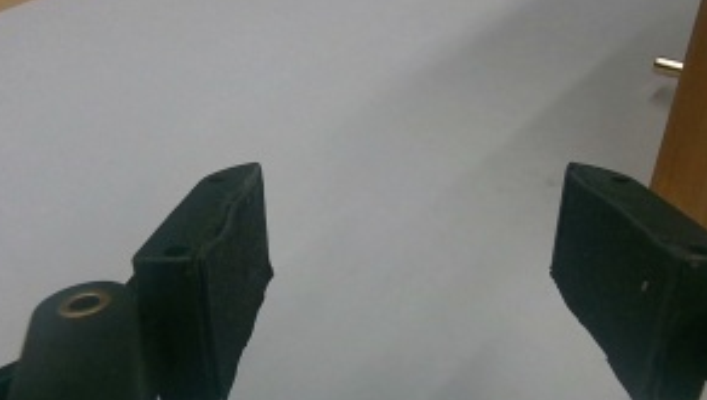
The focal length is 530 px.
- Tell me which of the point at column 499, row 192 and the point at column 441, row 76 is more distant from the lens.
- the point at column 441, row 76
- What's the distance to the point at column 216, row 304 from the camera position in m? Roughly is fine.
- 0.08 metres
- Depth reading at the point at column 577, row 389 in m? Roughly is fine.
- 0.15 metres
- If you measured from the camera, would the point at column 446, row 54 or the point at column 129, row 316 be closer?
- the point at column 129, row 316
